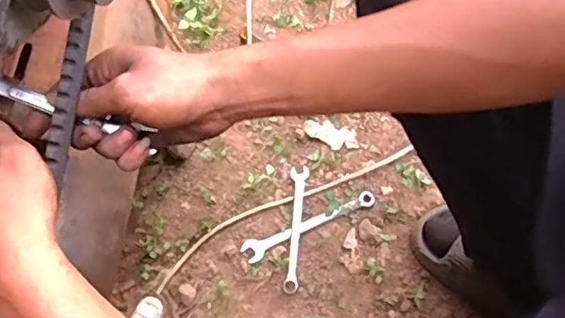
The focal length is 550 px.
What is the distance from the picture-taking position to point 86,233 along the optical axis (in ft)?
1.597

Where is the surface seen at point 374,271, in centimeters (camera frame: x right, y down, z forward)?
(11.7, 14.3, 69.9)

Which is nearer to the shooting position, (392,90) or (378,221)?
(392,90)

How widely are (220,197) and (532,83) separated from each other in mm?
468

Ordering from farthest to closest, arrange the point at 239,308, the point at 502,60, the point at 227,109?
1. the point at 239,308
2. the point at 227,109
3. the point at 502,60

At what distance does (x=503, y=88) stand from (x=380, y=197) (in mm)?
399

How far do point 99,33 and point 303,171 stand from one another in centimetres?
32.8

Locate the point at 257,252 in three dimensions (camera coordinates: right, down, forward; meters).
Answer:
(-0.032, 0.120, 0.707)

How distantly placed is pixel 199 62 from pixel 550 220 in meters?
0.275

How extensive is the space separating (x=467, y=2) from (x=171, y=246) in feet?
1.622

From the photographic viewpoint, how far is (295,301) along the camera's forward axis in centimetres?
69.0

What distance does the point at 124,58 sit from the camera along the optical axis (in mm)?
370

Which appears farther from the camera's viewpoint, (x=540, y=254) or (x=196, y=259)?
(x=196, y=259)

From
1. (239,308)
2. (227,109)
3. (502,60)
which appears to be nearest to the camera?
(502,60)

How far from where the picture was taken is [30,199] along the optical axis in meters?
0.326

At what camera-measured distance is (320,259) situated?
704 millimetres

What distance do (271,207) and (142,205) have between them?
167mm

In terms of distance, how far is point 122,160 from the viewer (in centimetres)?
39.1

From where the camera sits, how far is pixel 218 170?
2.409 feet

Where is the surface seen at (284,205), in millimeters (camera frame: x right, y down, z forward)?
(2, 61, 727)

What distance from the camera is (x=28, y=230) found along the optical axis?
31.3 centimetres

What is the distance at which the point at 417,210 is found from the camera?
2.378ft

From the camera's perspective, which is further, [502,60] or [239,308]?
[239,308]
